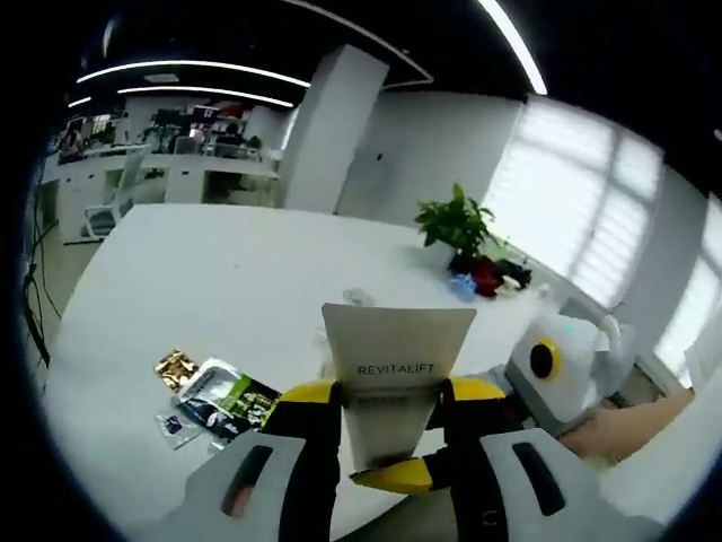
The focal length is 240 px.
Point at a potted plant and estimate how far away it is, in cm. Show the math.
Pixel: (455, 223)
Opposite edges: (425, 202), (479, 247)
Span in the image = sqrt((479 - 425)^2 + (247 - 202)^2) = 70 px
Real span ≈ 31.6 cm
Distance from the camera = focal length * real span / span in the image = 240 * 31.6 / 70 = 108.3 cm
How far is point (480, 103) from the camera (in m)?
2.033
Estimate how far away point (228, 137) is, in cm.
267.1
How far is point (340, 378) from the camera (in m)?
0.098
